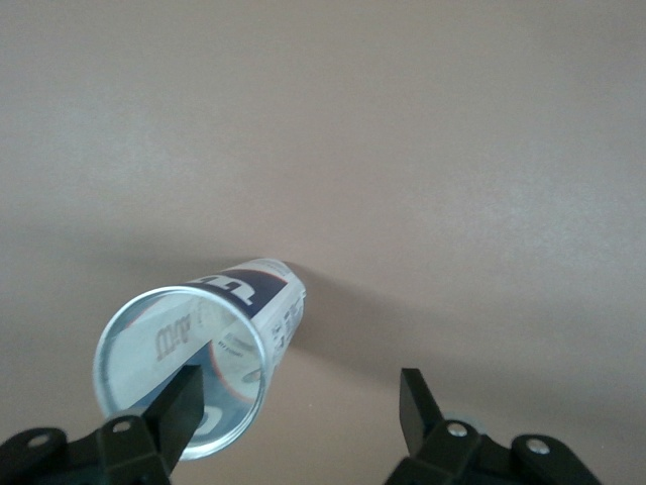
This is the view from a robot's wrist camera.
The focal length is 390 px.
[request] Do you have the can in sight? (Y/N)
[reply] Y.
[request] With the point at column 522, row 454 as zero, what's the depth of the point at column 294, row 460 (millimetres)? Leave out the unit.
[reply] 280
